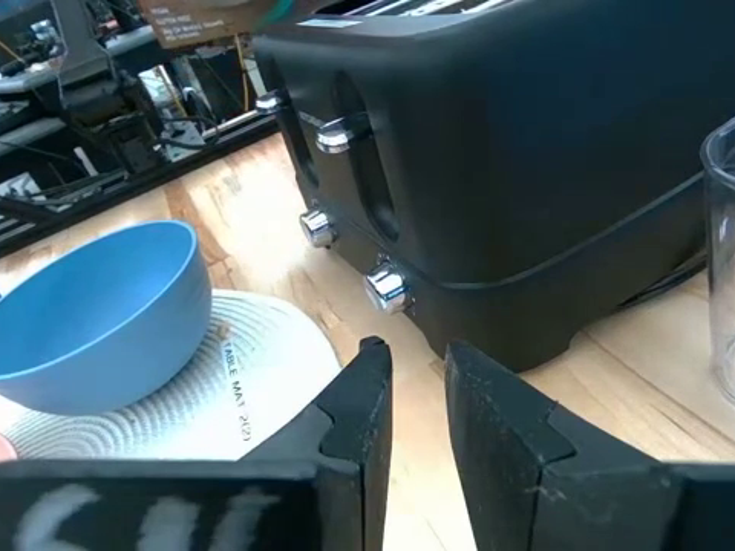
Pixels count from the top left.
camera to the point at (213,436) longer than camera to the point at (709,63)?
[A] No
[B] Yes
[B]
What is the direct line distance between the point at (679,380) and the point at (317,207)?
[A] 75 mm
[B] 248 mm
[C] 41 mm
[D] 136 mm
[B]
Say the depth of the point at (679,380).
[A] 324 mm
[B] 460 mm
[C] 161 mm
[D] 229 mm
[D]
